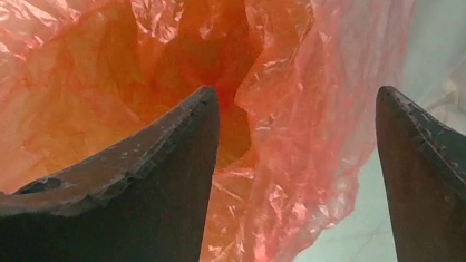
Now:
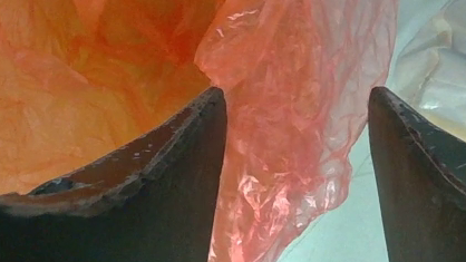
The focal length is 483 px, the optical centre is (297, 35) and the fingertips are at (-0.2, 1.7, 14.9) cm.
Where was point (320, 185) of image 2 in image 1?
[332, 197]
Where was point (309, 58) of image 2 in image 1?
[328, 94]
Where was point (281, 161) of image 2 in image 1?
[301, 173]
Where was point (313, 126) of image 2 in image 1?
[329, 147]
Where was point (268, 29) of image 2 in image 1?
[295, 72]
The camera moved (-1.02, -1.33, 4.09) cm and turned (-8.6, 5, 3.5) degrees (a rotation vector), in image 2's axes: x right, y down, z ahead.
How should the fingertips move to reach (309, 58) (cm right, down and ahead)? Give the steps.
In image 1: (328, 94)
Lens distortion: small
With the camera's turn undone = (328, 94) rotated by (8.6, -5, -3.5) degrees = (287, 20)
Shift in y = 20 − 58 = -38 px
Pixels from centre = 20 − 35 = -15 px
Depth = (focal length × move down − pixels from centre × move ahead) / shift = (483 × (-1.33) − (-15) × 4.09) / (-38) = (-642.39 − (-61.35)) / (-38) = -581.04 / (-38) = 15.3 cm
Right of the camera = (x − centre x) × depth / focal length = (309 − 297) × 15.3 / 483 = 0.4 cm
Down from the camera = (y − centre y) × depth / focal length = (58 − 35) × 15.3 / 483 = 0.7 cm
From the fingertips = (right, down, depth) − fingertips = (0.4, 0.7, 15.3) − (-0.2, 1.7, 14.9) = (0.6, -1.0, 0.4) cm
Between the fingers? maybe
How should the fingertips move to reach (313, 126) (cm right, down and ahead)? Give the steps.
In image 1: (329, 147)
Lens distortion: small
With the camera's turn undone = (329, 147) rotated by (8.6, -5, -3.5) degrees = (291, 72)
Shift in y = 72 − 126 = -54 px
Pixels from centre = 72 − 35 = 37 px
Depth = (focal length × move down − pixels from centre × move ahead) / shift = (483 × (-1.33) − 37 × 4.09) / (-54) = (-642.39 − 151.33) / (-54) = -793.72 / (-54) = 14.7 cm
Right of the camera = (x − centre x) × depth / focal length = (313 − 297) × 14.7 / 483 = 0.5 cm
Down from the camera = (y − centre y) × depth / focal length = (126 − 35) × 14.7 / 483 = 2.8 cm
From the fingertips = (right, down, depth) − fingertips = (0.5, 2.8, 14.7) − (-0.2, 1.7, 14.9) = (0.7, 1.1, -0.2) cm
Between the fingers? yes
